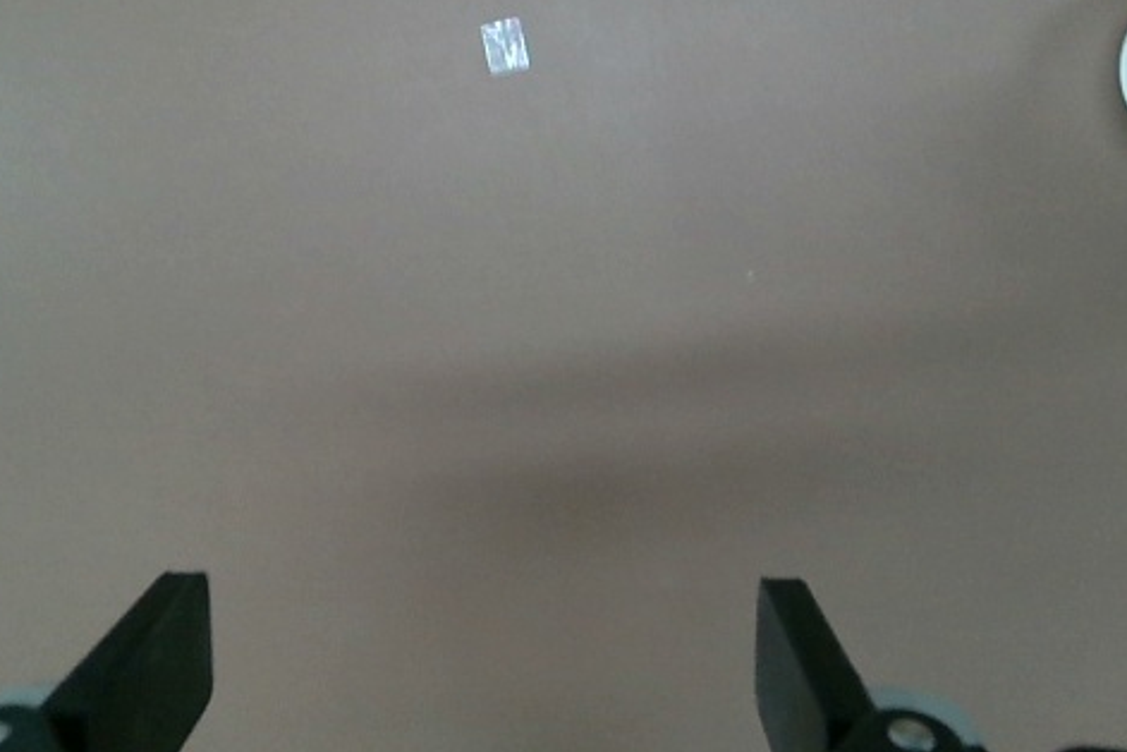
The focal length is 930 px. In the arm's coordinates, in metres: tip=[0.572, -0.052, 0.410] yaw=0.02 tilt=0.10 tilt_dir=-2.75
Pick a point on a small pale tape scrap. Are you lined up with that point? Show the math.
Small pale tape scrap: at (506, 44)
Where the gripper would land: (592, 262)
Offset right in the picture ≈ -0.051 m
Offset up in the picture ≈ 0.133 m
Picture right, in the arm's axes = (cos(yaw), sin(yaw)) = (cos(0.02), sin(0.02)) = (1.000, 0.020)
Picture up, in the arm's axes = (-sin(yaw), cos(yaw)) = (-0.020, 1.000)
Move = offset right × picture right + offset up × picture up = -0.051 × (1.000, 0.020) + 0.133 × (-0.020, 1.000) = (-0.054, 0.132) m
New position = tip + move = (0.572, -0.052) + (-0.054, 0.132) = (0.518, 0.080) m
Distance to move = √((-0.054)² + 0.132²) = 0.143 m
Lined up (within 0.02 m)? 0.143 ≥ 0.02, so no
